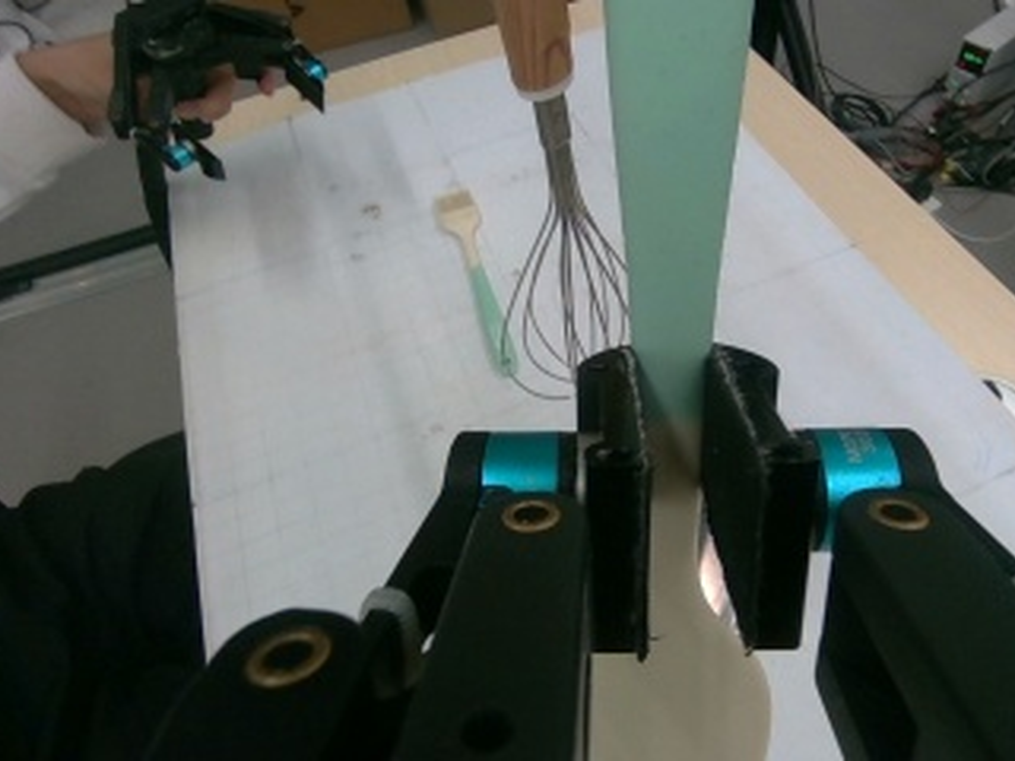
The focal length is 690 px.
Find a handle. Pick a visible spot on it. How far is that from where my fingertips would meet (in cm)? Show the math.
Where the fingertips would meet: pixel (654, 419), depth ~ 11.2 cm
Handle: pixel (550, 61), depth ~ 19.3 cm
Ahead = object depth - fingertip depth = 19.3 - 11.2 = 8.1 cm
Right of the fingertips ~ -2.3 cm
Down from the fingertips ~ -9.6 cm
Distance = sqrt(ahead**2 + right**2 + down**2) = sqrt(8.1**2 + (-2.3)**2 + (-9.6)**2) = 12.8 cm
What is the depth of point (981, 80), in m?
1.539
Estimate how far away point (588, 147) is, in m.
0.620
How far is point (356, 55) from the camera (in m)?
1.912
